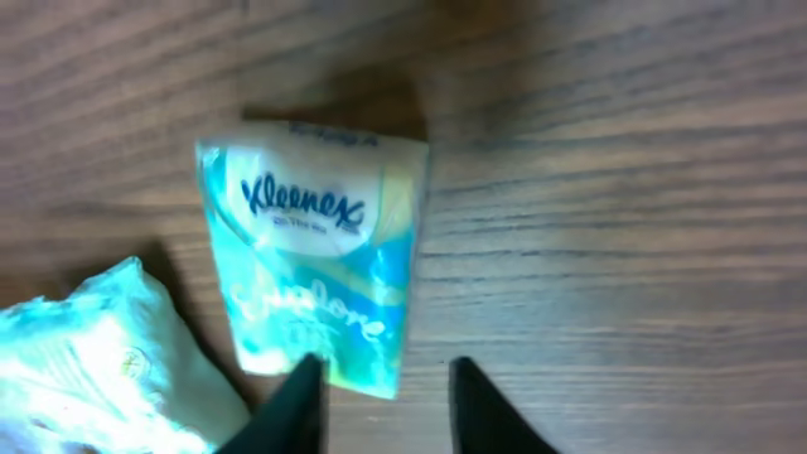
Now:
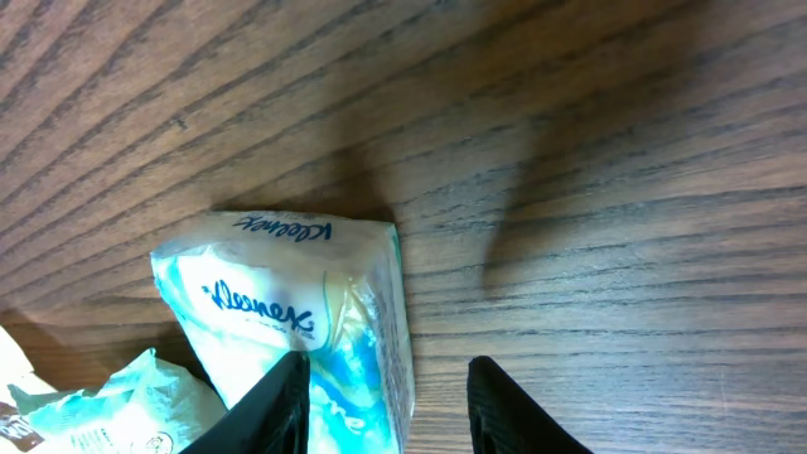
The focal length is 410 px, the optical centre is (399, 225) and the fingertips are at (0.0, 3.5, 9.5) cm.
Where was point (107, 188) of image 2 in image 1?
[127, 68]
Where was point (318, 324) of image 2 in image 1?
[367, 217]
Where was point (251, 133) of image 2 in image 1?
[318, 26]
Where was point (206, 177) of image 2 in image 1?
[254, 70]
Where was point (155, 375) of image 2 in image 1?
[136, 284]
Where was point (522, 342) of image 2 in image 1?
[523, 262]
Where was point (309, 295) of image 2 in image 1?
[365, 189]
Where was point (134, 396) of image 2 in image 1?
[111, 305]
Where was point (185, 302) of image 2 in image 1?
[222, 196]
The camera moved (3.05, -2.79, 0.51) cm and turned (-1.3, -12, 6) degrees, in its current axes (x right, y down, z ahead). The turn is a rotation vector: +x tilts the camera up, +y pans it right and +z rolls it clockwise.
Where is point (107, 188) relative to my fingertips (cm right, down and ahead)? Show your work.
Same point in image 1: (127, 68)
Lens distortion: small
Corrected for the turn = (127, 68) rotated by (1.3, 12, -6) degrees = (222, 97)
Disparity in x = 222 − 107 = 115 px
Pixels from centre = 222 − 399 = -177 px
Depth = (focal length × move right − pixels from centre × move ahead) ÷ disparity = (410 × 3.05 − (-177) × 0.51) ÷ 115 = (1250.5 − (-90.27)) ÷ 115 = 1340.77 ÷ 115 = 11.7 cm
Right of the camera = (x − centre x) × depth ÷ focal length = (107 − 399) × 11.7 ÷ 410 = -8.3 cm
Down from the camera = (y − centre y) × depth ÷ focal length = (188 − 225) × 11.7 ÷ 410 = -1.1 cm
Offset = (right, down, depth) − fingertips = (-8.3, -1.1, 11.7) − (0.0, 3.5, 9.5) = (-8.3, -4.6, 2.2) cm
Would closing now pinch that exact spot? no
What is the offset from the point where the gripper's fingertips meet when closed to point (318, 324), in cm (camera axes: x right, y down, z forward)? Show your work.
Same point in image 1: (367, 217)
Lens distortion: small
Corrected for the turn = (367, 217) rotated by (1.3, 12, -6) degrees = (452, 206)
Disparity in x = 452 − 318 = 134 px
Pixels from centre = 452 − 399 = 53 px
Depth = (focal length × move right − pixels from centre × move ahead) ÷ disparity = (410 × 3.05 − 53 × 0.51) ÷ 134 = (1250.5 − 27.03) ÷ 134 = 1223.47 ÷ 134 = 9.1 cm
Right of the camera = (x − centre x) × depth ÷ focal length = (318 − 399) × 9.1 ÷ 410 = -1.8 cm
Down from the camera = (y − centre y) × depth ÷ focal length = (324 − 225) × 9.1 ÷ 410 = 2.2 cm
Offset = (right, down, depth) − fingertips = (-1.8, 2.2, 9.1) − (0.0, 3.5, 9.5) = (-1.8, -1.3, -0.4) cm
Would closing now pinch that exact spot? maybe
